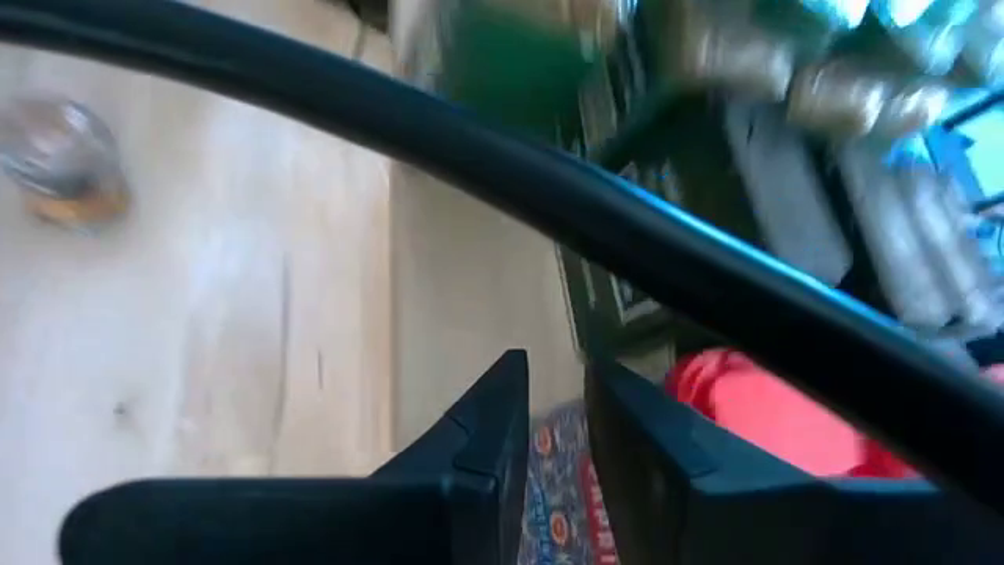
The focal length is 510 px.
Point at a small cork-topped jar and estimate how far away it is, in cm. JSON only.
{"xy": [57, 142], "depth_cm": 21.1}
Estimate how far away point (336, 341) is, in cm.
29.0
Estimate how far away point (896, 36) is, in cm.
14.0
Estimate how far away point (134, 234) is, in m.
0.263
